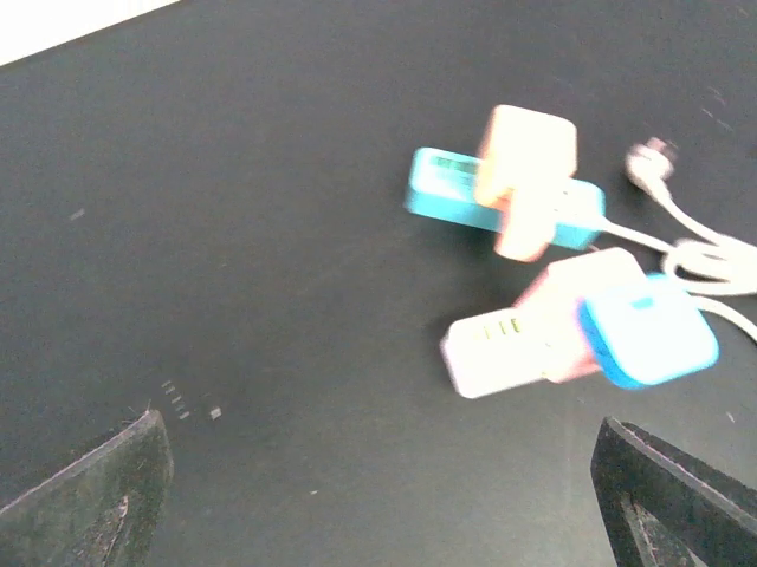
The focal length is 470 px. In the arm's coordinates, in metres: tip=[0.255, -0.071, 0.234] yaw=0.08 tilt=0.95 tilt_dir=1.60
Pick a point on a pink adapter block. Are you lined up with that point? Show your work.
Pink adapter block: pixel (552, 298)
Spot straight below the gripper: (357, 509)
Error right in the picture ≈ 0.114 m
Error up in the picture ≈ 0.114 m
Picture right, in the arm's axes = (cos(yaw), sin(yaw)) = (cos(0.08), sin(0.08)) = (0.997, 0.080)
Picture up, in the arm's axes = (-sin(yaw), cos(yaw)) = (-0.080, 0.997)
Move = error right × picture right + error up × picture up = 0.114 × (0.997, 0.080) + 0.114 × (-0.080, 0.997) = (0.105, 0.123) m
New position = tip + move = (0.255, -0.071) + (0.105, 0.123) = (0.360, 0.052) m
Length of the move = √(0.105² + 0.123²) = 0.162 m
Lined up (within 0.02 m)? 0.162 ≥ 0.02, so no
